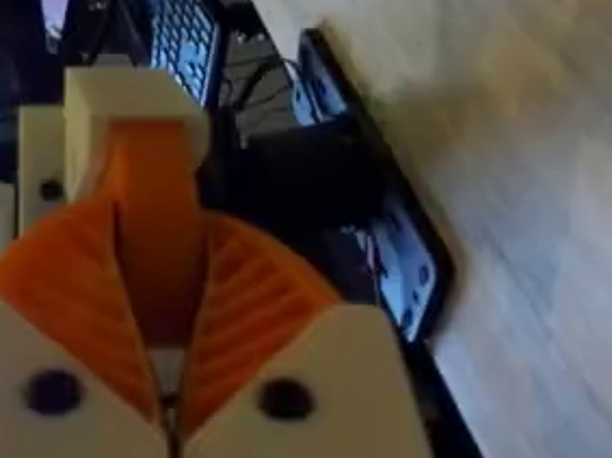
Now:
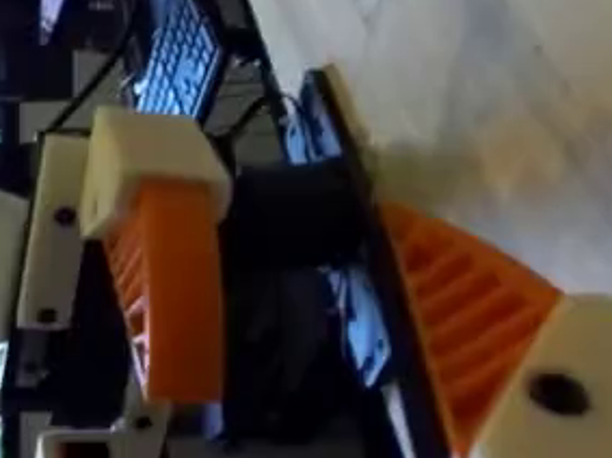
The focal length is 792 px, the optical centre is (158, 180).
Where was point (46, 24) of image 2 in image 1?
[54, 33]
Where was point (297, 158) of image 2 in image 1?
[305, 121]
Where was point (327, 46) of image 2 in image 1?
[317, 1]
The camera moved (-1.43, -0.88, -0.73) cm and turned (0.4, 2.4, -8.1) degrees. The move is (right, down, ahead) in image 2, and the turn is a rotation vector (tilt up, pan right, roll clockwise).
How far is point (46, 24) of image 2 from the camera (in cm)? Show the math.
In image 1: (54, 33)
Lens distortion: small
Without the rotation = (54, 33) rotated by (-0.4, -2.4, 8.1) degrees = (42, 22)
Disparity in x = 42 - 46 = -4 px, too small to triangulate
Depth by eye ≈ 211.4 cm
